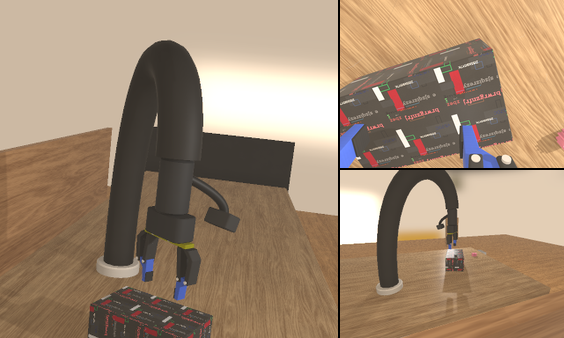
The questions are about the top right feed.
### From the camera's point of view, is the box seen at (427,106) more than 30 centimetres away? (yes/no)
no

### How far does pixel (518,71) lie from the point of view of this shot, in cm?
Looks like 19.7 centimetres.

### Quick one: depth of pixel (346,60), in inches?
Around 7.7 inches.

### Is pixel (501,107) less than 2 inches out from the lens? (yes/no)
no

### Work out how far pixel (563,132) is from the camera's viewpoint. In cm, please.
Depth: 22.8 centimetres.

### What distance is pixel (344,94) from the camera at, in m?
It's 0.138 metres away.

